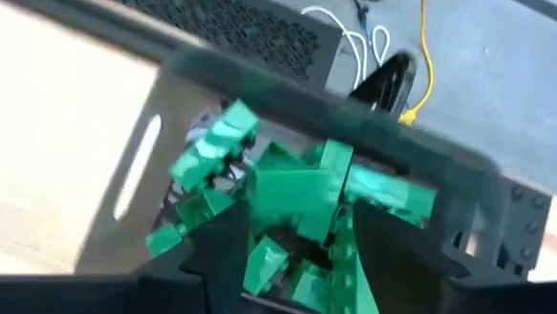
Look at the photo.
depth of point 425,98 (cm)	114.8
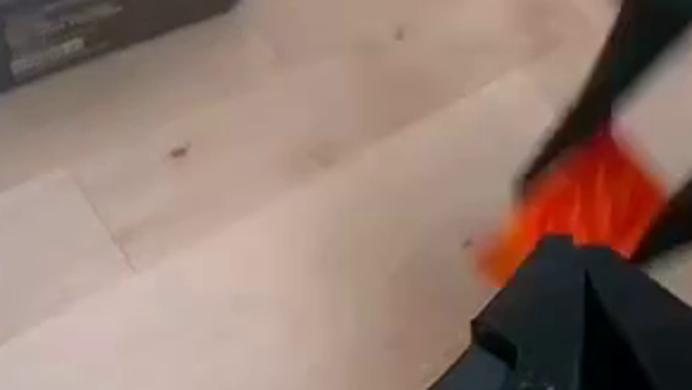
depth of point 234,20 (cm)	34.0
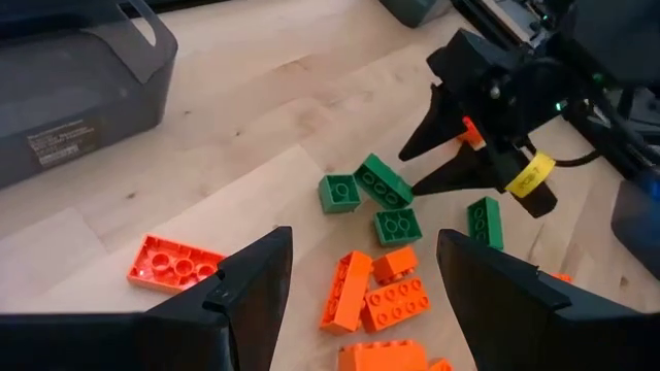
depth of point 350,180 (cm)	34.0
